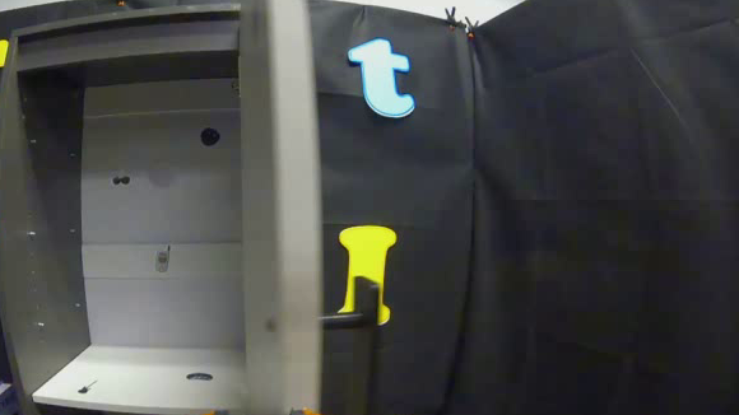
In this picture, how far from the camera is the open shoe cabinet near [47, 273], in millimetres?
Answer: I'd say 492 mm.
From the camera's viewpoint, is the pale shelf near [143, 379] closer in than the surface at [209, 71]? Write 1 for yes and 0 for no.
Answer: 1
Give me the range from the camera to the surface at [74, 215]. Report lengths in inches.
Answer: Roughly 24.0 in from the viewpoint.
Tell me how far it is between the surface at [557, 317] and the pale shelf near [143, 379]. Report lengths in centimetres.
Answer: Around 100.4 cm.
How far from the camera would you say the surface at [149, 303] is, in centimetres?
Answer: 67.0 cm, roughly.
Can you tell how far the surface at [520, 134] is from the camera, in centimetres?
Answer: About 118.5 cm from the camera.
